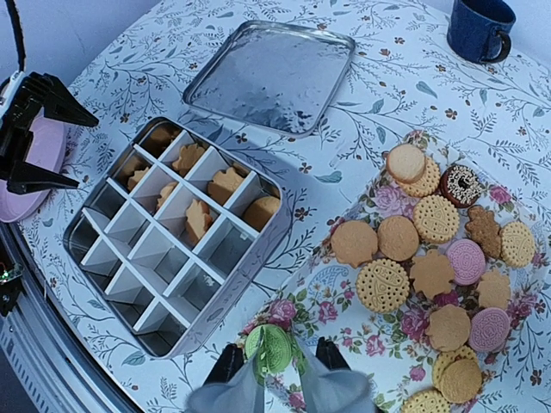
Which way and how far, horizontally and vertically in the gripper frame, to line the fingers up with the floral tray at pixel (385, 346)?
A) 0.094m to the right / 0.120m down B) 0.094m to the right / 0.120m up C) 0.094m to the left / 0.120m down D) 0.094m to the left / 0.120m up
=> A) 0.094m to the right / 0.120m down
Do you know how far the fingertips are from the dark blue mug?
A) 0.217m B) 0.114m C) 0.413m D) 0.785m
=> C) 0.413m
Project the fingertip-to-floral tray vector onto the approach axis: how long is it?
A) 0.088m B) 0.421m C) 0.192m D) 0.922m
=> A) 0.088m
